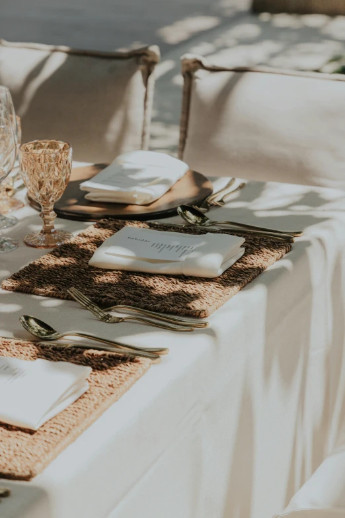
The estimate for the length of the gold fork at (140, 311) is 0.2 m.
The depth of the gold fork at (140, 311) is 1.5 m.
At full length, the folded white napkin at (168, 252) measures close to 0.2 m.
Physically, the gold spoon at (55, 335) is about 0.2 m in length.
